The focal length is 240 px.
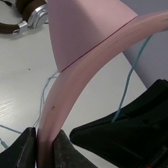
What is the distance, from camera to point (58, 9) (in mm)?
127

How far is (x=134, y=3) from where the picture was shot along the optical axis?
791 millimetres

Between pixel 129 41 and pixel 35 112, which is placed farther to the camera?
pixel 35 112

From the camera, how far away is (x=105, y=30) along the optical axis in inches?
4.54

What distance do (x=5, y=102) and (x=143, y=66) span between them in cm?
49.7

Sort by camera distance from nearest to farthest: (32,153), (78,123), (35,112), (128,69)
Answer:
(32,153), (35,112), (78,123), (128,69)

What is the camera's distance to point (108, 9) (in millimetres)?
122

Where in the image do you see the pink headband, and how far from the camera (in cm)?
[100,44], 11.5 cm

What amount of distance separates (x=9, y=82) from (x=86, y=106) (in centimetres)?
21.5

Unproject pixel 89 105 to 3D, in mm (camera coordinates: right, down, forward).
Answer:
(12, 58, 640)

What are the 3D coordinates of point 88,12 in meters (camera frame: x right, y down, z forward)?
(0.002, -0.034, 0.118)

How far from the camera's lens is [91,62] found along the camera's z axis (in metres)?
0.114

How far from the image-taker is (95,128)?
0.256 meters

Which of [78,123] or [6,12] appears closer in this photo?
[78,123]

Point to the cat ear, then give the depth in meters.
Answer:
[79, 20], 0.119 meters

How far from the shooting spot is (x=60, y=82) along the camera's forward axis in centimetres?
11.9

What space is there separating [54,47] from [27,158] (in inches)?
2.49

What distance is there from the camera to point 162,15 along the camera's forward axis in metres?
0.118

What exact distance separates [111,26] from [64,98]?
41mm
